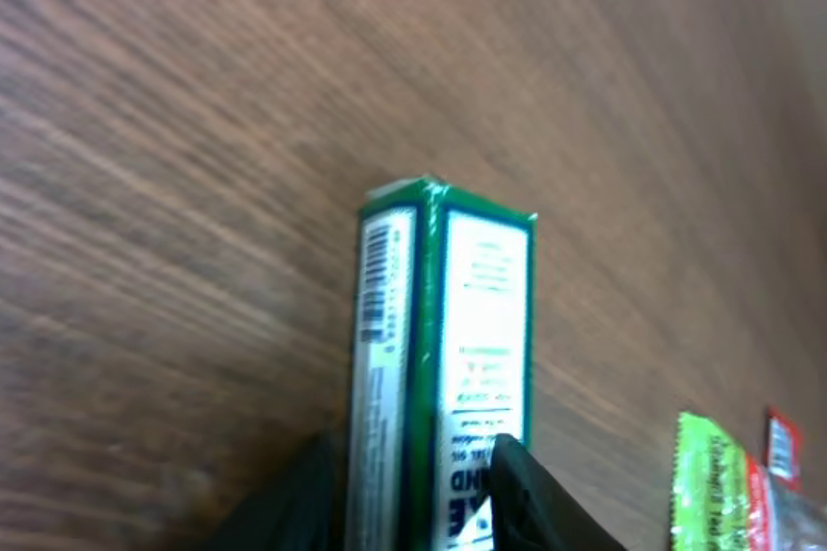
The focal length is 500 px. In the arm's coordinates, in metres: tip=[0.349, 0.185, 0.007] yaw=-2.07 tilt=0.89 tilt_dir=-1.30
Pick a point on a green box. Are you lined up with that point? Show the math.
Green box: at (461, 352)
Spot straight below the gripper: (409, 456)
Gap right in the image ≈ 0.004 m
Gap up in the image ≈ 0.020 m
Image right, in the arm's axes = (cos(yaw), sin(yaw)) = (cos(-2.07), sin(-2.07)) = (-0.479, -0.878)
Image up, in the arm's axes = (-sin(yaw), cos(yaw)) = (0.878, -0.479)
Move = gap right * image right + gap up * image up = 0.004 * (-0.479, -0.878) + 0.020 * (0.878, -0.479) = (0.016, -0.013) m
New position = tip + move = (0.349, 0.185) + (0.016, -0.013) = (0.365, 0.172) m
Distance to move = sqrt(0.016^2 + (-0.013)^2) = 0.021 m
Lined up (within 0.02 m)? 0.021 >= 0.02, so no
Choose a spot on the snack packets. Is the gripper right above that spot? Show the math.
Snack packets: at (714, 475)
Spot straight below the gripper: (409, 456)
Gap right in the image ≈ 0.177 m
Gap up in the image ≈ -0.032 m
Image right, in the arm's axes = (cos(yaw), sin(yaw)) = (cos(-2.07), sin(-2.07)) = (-0.479, -0.878)
Image up, in the arm's axes = (-sin(yaw), cos(yaw)) = (0.878, -0.479)
Move = gap right * image right + gap up * image up = 0.177 * (-0.479, -0.878) + (-0.032) * (0.878, -0.479) = (-0.113, -0.140) m
New position = tip + move = (0.349, 0.185) + (-0.113, -0.140) = (0.236, 0.045) m
Distance to move = sqrt((-0.113)^2 + (-0.140)^2) = 0.180 m
Lined up (within 0.02 m)? 0.180 >= 0.02, so no
